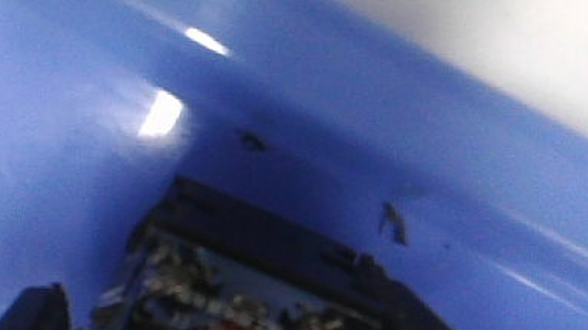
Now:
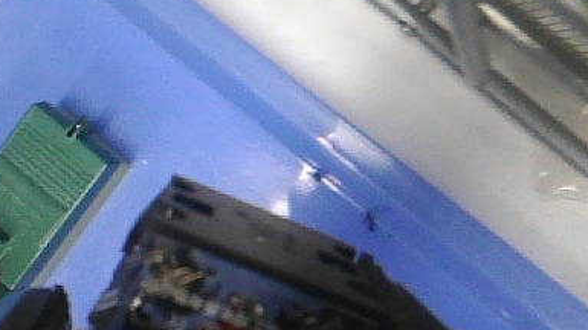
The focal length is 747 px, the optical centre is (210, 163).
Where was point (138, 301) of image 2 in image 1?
moved
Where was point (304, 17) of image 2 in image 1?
out of view
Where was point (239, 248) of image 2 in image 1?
moved
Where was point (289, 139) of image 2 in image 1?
[172, 58]
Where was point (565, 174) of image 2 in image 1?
out of view
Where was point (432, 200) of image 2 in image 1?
[566, 160]
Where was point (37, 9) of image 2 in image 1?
out of view
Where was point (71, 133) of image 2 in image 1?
out of view
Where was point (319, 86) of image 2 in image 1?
out of view
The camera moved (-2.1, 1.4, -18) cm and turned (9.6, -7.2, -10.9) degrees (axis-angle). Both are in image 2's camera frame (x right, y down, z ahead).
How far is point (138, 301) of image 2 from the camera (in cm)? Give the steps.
In image 1: it moved, so can't triangulate
Depth ~ 10.6 cm
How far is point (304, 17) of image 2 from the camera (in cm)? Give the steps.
In image 1: out of view, so can't triangulate
Depth ~ 31.7 cm
